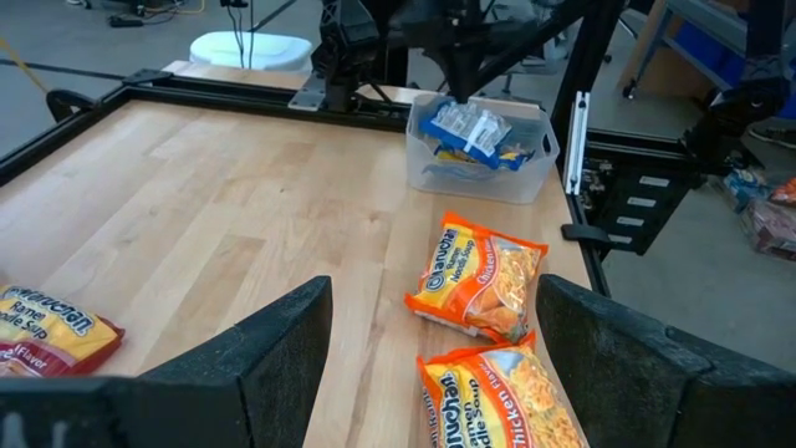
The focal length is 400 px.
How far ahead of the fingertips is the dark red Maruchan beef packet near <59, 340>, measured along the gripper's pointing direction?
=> Approx. 17 cm
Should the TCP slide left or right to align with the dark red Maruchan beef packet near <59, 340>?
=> Left
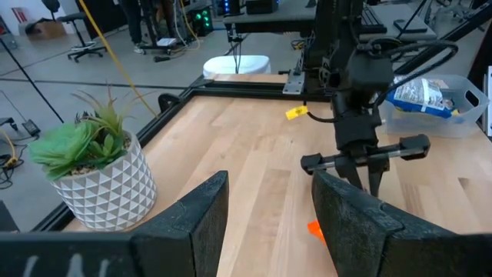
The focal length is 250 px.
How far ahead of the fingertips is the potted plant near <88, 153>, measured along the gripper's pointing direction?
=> Approx. 22 cm
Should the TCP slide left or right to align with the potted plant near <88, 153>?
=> Left
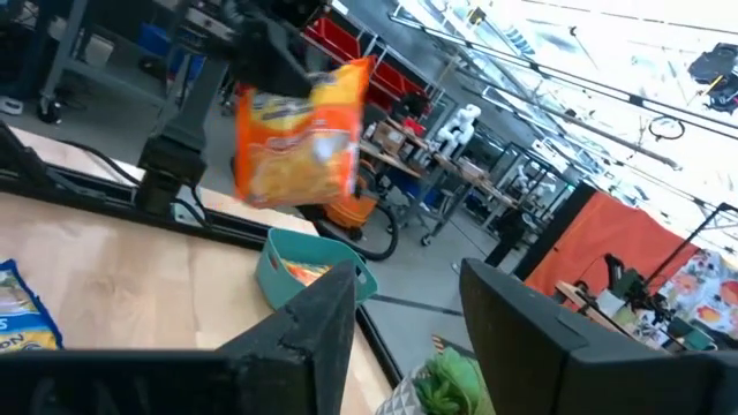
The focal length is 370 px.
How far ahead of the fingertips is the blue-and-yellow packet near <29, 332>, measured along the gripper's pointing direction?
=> Approx. 16 cm
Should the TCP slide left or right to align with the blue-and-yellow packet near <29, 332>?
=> Left
